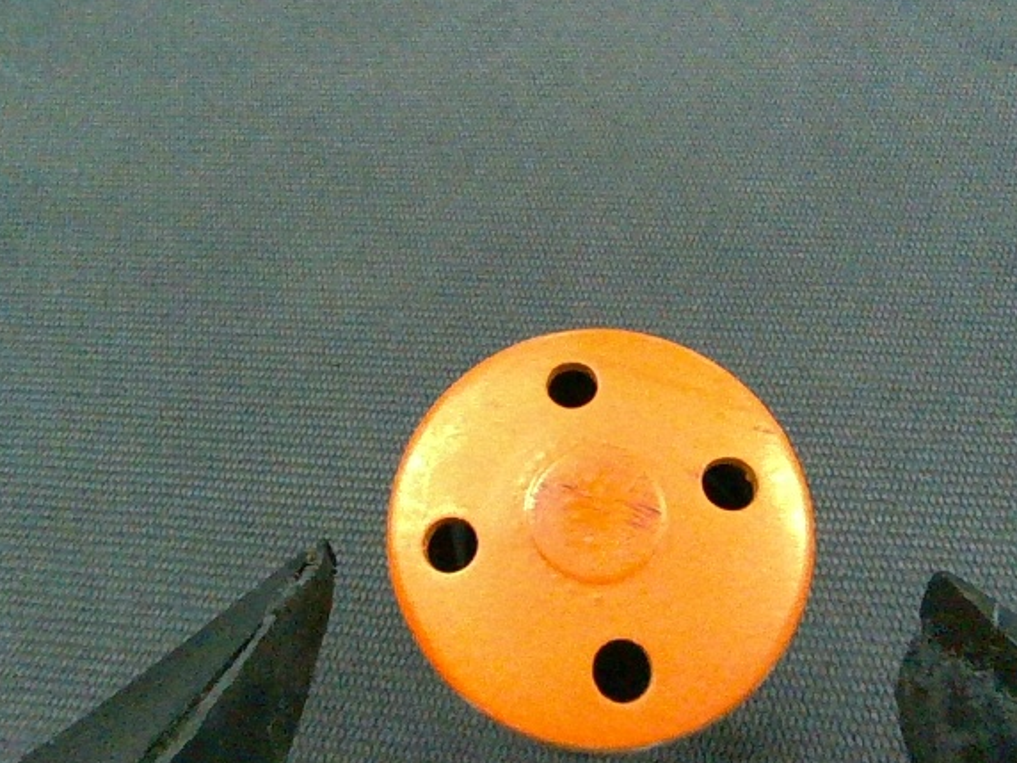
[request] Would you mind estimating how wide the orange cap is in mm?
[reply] 46
